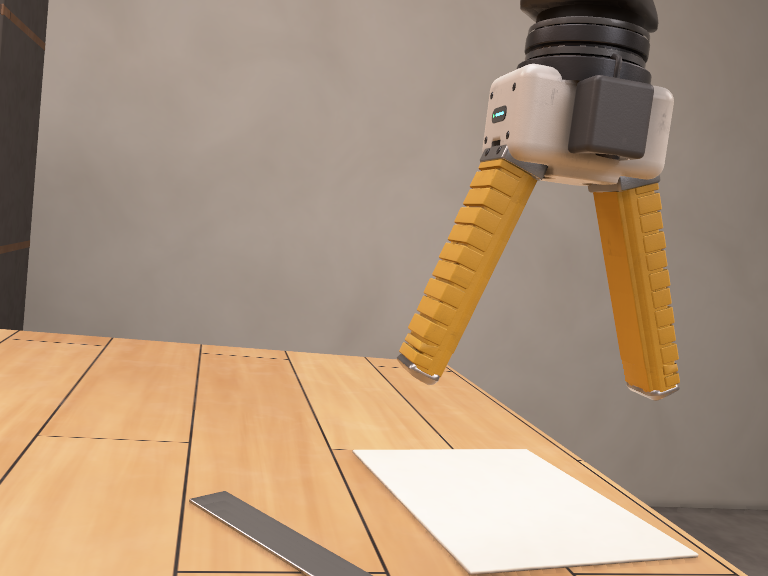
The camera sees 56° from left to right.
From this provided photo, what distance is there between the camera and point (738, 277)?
9.005 ft

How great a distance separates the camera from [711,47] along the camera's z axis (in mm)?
2611

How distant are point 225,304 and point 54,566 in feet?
6.48

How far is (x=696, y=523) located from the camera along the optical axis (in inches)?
104.55

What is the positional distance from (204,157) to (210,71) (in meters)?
0.26

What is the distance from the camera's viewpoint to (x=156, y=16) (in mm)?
2189

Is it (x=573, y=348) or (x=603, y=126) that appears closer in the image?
(x=603, y=126)

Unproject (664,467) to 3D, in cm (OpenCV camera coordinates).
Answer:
(106.9, 68.4, 276.7)

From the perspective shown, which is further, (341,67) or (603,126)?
(341,67)

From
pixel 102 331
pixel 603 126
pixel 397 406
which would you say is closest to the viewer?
pixel 603 126

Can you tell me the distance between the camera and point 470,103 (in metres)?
2.44

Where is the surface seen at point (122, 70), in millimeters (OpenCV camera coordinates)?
(-787, -654, 2185)

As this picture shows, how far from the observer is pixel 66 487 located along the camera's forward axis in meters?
0.49

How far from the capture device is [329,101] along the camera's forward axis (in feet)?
7.65

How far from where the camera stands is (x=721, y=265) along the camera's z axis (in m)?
2.72

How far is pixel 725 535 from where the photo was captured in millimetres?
2572

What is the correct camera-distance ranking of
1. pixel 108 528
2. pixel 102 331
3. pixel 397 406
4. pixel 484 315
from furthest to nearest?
pixel 484 315
pixel 102 331
pixel 397 406
pixel 108 528

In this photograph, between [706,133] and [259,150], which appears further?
[706,133]

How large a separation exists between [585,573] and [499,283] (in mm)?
2103

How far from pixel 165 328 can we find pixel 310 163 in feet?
2.29

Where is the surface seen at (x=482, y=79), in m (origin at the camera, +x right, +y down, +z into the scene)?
(0.330, -0.700, 2.436)

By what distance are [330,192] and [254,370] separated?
151.0 cm

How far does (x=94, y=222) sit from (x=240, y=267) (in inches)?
18.04
